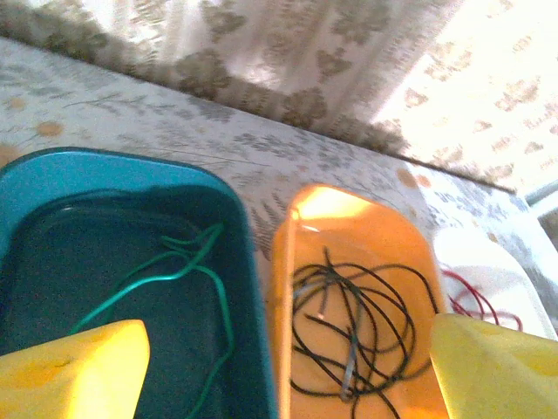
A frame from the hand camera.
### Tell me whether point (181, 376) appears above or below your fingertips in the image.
below

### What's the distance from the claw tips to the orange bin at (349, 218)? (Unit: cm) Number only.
27.2

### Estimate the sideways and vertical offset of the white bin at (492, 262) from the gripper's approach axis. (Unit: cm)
right: 25.7, down: 16.8

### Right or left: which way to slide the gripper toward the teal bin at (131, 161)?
left

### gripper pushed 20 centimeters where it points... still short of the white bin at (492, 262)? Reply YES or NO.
YES

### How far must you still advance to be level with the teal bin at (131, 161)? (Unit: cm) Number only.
17.0

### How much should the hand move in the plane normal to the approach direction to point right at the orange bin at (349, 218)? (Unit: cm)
right: 6.7, down: 9.2

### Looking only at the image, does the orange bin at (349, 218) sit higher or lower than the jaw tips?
higher

